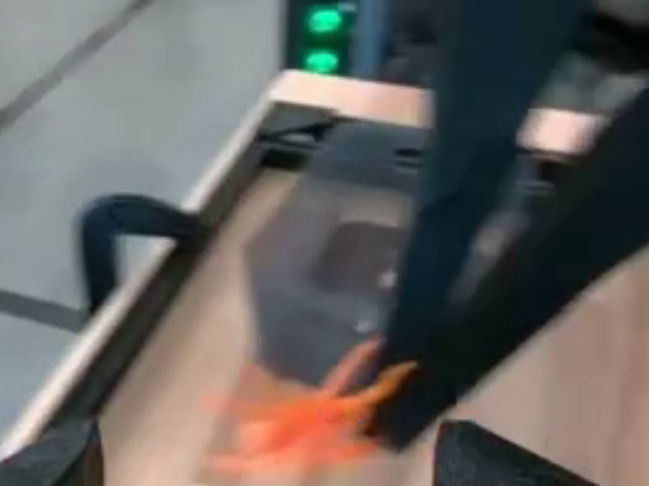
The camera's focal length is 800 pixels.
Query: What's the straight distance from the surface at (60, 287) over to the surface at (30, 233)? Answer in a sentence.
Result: I get 26 centimeters.
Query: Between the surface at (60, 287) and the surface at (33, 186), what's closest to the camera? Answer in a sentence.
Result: That's the surface at (60, 287).
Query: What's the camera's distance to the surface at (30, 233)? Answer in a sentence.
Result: It's 205 centimeters away.
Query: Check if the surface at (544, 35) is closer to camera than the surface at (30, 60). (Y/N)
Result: Y.
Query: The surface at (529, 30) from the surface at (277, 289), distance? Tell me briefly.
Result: Around 37 centimeters.
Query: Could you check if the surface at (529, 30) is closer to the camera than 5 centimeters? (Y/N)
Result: N.
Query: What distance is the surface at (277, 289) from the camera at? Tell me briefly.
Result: About 47 centimeters.
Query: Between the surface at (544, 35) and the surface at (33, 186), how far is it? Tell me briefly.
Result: Somewhere around 229 centimeters.
